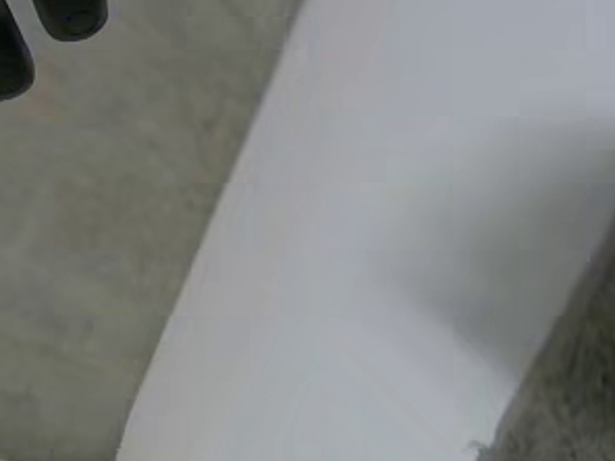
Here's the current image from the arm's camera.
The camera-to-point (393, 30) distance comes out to 0.445 m.
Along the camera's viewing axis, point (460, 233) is 0.318 m out.
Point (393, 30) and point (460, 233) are 0.167 m apart.
